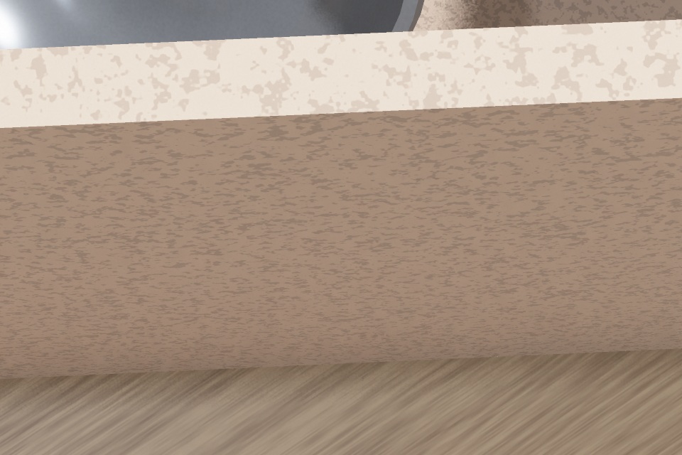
Query: What's the z-distance of pixel (540, 92) from the camera?
Result: 8.2 inches
Query: Estimate the distance between the camera and pixel (93, 36).
Result: 15.5 inches
Query: does pixel (100, 56) exceed 4.9 inches in distance from the camera
True or false?
Result: True
Query: Estimate the camera's range to pixel (610, 161).
Result: 9.3 inches
Query: Is the camera more than 9 inches away from pixel (306, 343)? True or false?
Result: True
Query: Does pixel (496, 326) fall at a range of less than 30 inches from the camera? True or false?
Result: True
